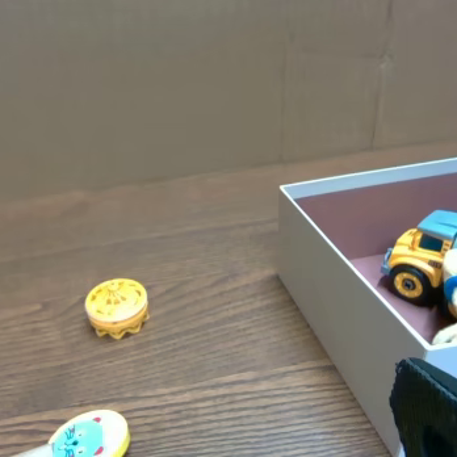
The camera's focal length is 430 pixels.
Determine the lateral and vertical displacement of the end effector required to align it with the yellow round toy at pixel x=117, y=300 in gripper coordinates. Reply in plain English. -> Move the gripper 5.7cm to the left and 13.8cm down.
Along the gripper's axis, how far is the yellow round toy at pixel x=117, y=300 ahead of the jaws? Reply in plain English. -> Looks like 21.4cm.
